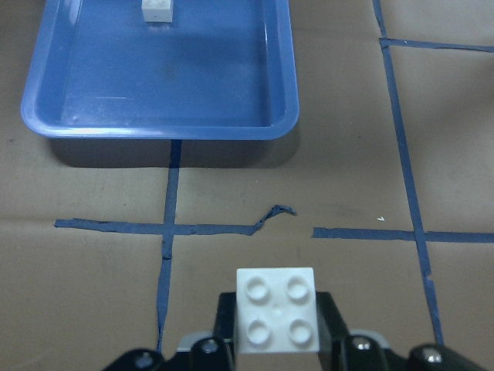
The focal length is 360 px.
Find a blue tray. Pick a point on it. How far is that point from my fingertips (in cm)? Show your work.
Where the fingertips would meet: pixel (274, 314), depth ≈ 16.0 cm
Blue tray: pixel (208, 75), depth ≈ 40.0 cm
Forward = object depth - fingertip depth = 40.0 - 16.0 = 24.0 cm
Right of the fingertips ≈ -5.6 cm
Down from the fingertips ≈ -18.0 cm
Total distance = √(forward² + right² + down²) = √(24.0² + (-5.6)² + (-18.0)²) = 30.5 cm
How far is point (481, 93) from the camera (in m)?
0.42
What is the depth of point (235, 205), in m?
0.34
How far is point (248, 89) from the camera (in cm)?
39.6
